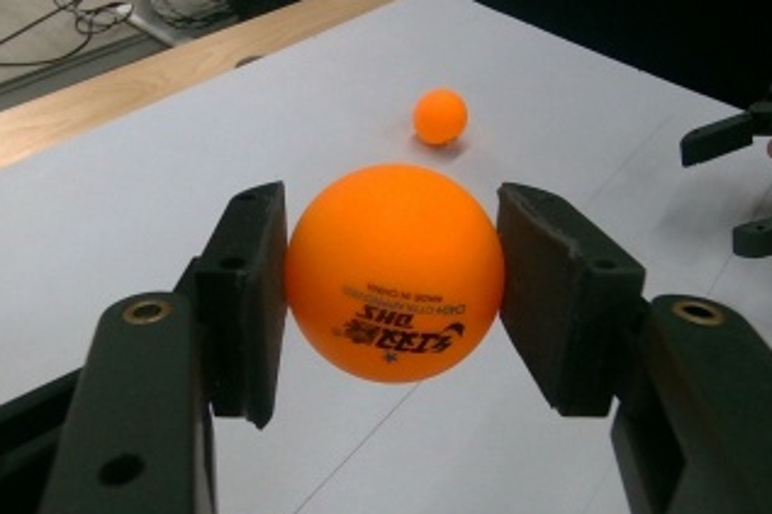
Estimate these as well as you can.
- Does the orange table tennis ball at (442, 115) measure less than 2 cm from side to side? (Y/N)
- N
